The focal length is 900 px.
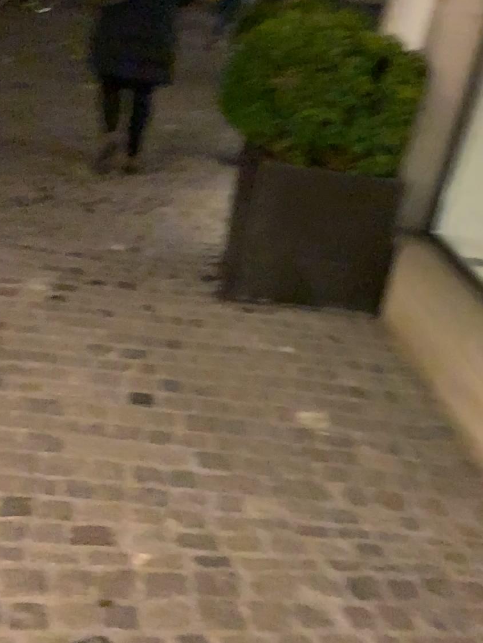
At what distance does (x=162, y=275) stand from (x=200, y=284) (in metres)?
0.17

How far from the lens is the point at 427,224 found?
12.9ft

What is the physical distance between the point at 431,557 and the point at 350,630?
15.6 inches

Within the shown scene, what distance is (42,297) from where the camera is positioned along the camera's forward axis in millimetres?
3304

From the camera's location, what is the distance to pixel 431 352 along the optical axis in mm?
3217

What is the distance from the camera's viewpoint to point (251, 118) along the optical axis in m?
3.54

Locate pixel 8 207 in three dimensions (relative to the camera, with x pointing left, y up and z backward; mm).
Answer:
(1101, 539, -4268)

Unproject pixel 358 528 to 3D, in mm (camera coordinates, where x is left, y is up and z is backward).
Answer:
(-297, -523, -2271)

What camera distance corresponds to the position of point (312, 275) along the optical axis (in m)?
3.66

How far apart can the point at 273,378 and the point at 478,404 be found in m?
0.68

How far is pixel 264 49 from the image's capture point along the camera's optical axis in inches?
138

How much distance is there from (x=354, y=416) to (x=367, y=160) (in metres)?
1.11

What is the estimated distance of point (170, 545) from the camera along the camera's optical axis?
6.77ft

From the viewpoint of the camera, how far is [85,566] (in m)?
1.94

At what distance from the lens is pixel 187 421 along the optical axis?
265 centimetres

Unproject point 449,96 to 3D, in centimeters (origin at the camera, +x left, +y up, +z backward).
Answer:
(-85, 93, -369)
